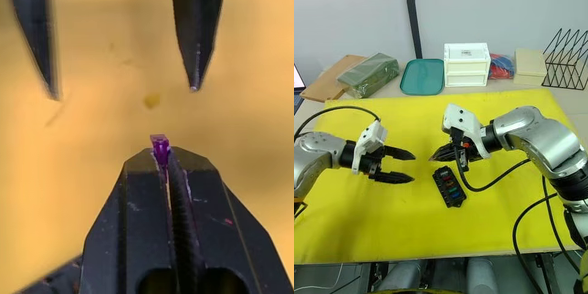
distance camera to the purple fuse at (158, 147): 0.099 m.
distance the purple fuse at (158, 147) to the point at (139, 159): 0.013 m.
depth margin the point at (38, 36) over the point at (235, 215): 0.069 m.
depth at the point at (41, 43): 0.141 m.
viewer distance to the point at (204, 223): 0.068 m.
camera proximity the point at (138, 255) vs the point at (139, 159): The point at (138, 255).
